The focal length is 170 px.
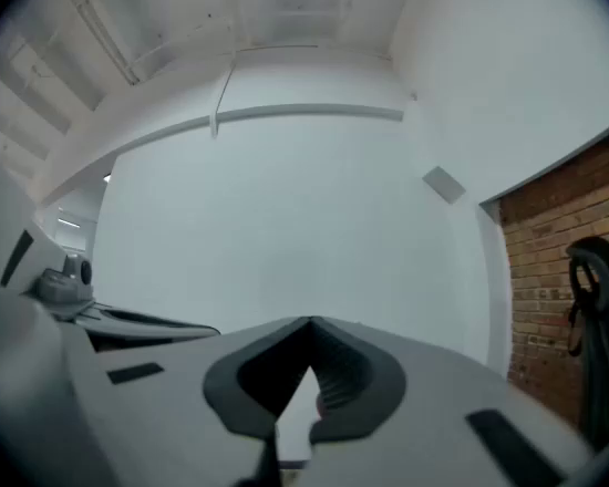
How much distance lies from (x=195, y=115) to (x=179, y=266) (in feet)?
2.88

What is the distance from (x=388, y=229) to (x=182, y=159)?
1156 millimetres

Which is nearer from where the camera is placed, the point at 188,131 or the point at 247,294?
the point at 247,294

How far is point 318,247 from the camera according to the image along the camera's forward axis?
70.0 cm

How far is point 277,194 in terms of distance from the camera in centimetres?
73.3

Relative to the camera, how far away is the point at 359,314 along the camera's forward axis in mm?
658

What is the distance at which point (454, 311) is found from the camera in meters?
0.64

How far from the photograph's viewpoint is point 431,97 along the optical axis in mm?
653

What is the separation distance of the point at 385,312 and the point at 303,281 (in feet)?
1.25

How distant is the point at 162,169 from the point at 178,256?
21.44 inches

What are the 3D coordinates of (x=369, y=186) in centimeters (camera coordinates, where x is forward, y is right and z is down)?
(74.1, 31.2, -27.3)

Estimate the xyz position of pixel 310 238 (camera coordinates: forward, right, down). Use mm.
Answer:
(706, 26, -21)

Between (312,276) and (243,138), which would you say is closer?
(312,276)

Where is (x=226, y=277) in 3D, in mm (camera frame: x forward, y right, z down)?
(682, -334, 147)

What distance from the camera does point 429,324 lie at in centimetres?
63.8

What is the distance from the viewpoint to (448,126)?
2.005 ft

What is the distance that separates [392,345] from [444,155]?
0.98m

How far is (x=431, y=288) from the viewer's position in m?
0.67

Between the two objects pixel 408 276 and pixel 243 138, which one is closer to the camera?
pixel 408 276

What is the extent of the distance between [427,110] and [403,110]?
0.15m

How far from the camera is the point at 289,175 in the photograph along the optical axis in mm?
747
